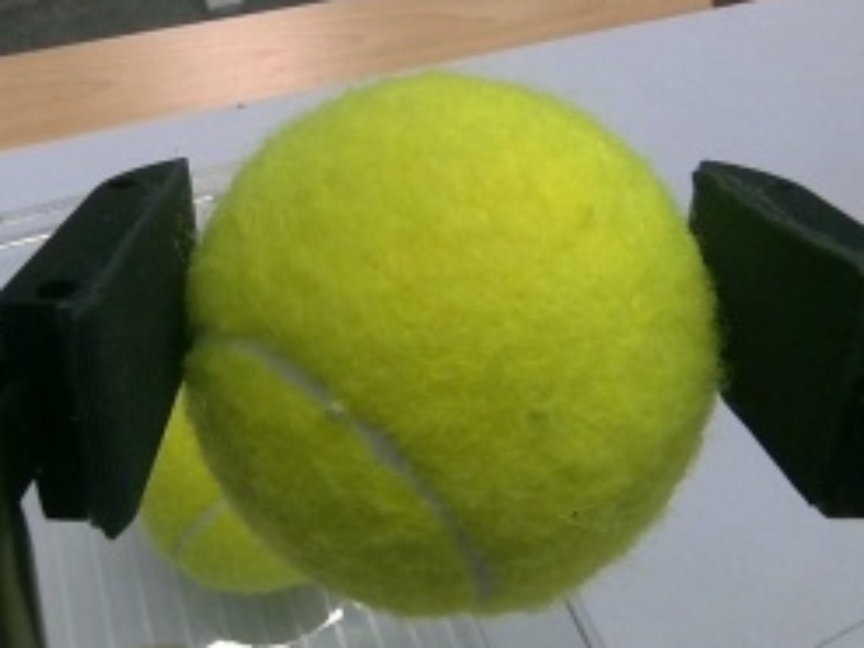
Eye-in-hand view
**Let me know whether the yellow-green tennis ball at [449, 362] exceeds 4.5 cm in width. (yes/no)**
yes

**Say the depth of the yellow-green tennis ball at [449, 362].**
about 8.1 cm

